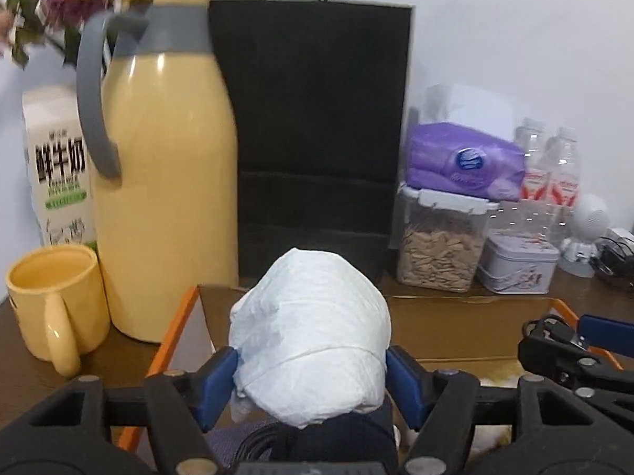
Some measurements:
Weighing the yellow mug @ (43, 278) against the white tissue wad @ (310, 332) for camera distance, the nearer is the white tissue wad.
The real-world width of the white tissue wad @ (310, 332) is close to 59mm.
From the white tissue wad @ (310, 332) to the yellow mug @ (43, 278) it is 332mm.
